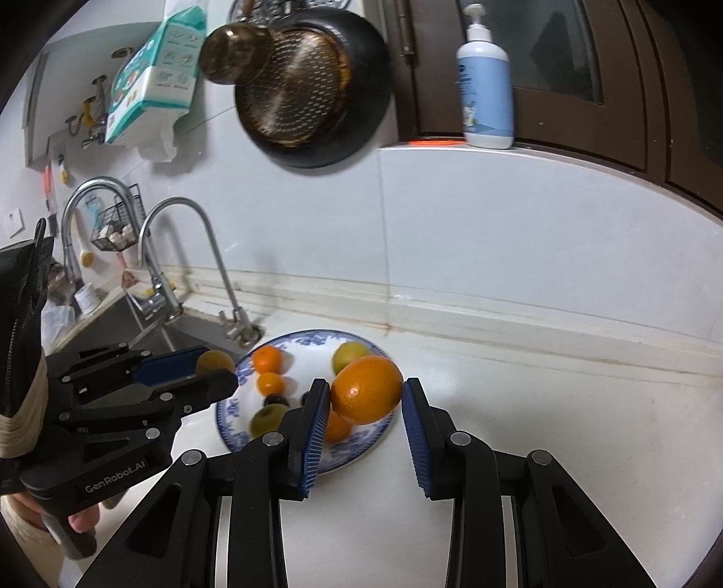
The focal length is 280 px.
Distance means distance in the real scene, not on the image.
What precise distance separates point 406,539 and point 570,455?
181 millimetres

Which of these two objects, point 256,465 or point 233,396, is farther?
point 233,396

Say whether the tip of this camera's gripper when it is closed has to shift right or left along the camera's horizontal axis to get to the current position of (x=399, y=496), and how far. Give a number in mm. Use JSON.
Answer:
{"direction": "right", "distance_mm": 28}

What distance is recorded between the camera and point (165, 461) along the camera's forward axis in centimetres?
8.1

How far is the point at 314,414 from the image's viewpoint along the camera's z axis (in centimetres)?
8.9

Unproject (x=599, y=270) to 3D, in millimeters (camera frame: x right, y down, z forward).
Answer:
(279, -49, 243)

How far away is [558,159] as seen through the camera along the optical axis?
211 mm

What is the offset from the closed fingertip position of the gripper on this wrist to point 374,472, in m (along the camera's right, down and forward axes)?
(0.007, 0.111, 0.095)

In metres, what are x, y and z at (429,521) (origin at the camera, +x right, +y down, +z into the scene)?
(0.053, 0.174, 0.178)

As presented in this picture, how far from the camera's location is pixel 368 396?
11.5cm

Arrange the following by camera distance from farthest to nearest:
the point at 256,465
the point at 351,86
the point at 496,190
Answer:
the point at 496,190 → the point at 351,86 → the point at 256,465

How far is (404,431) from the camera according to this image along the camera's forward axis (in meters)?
0.258

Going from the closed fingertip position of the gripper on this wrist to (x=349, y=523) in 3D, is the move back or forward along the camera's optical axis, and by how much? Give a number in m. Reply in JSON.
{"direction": "forward", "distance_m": 0.054}

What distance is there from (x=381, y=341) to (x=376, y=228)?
0.496 feet

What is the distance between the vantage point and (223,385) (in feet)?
0.470

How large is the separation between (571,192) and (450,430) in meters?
0.287

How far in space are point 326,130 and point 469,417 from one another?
338mm

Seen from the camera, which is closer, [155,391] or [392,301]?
[155,391]

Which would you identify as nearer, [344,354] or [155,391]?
[155,391]

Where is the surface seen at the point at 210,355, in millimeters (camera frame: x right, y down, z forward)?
(-99, 28, 156)

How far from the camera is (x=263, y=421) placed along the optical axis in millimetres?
231

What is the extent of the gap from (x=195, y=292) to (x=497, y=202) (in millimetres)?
635

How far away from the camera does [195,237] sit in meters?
0.489

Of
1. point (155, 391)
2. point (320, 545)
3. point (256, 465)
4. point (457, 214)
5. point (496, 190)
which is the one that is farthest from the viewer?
point (457, 214)

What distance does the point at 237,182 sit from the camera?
1.228ft

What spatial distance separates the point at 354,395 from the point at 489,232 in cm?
25.5

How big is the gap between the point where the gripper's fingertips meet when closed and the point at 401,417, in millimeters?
166
